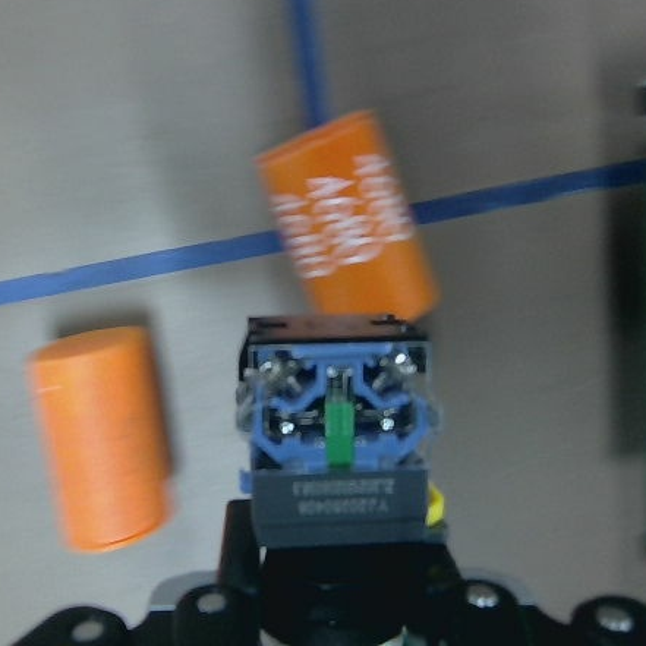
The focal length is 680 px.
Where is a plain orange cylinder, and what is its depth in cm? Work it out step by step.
Position in the image: (94, 381)
Edge pixels: (84, 332), (128, 542)
Size in the image = sqrt((128 - 84)^2 + (542 - 332)^2) = 215 px
Actual size: about 8.8 cm
Distance = focal length * actual size / size in the image = 680 * 8.8 / 215 = 27.8 cm
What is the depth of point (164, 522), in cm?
28.9
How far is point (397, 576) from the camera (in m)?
0.132
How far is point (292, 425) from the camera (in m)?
0.137
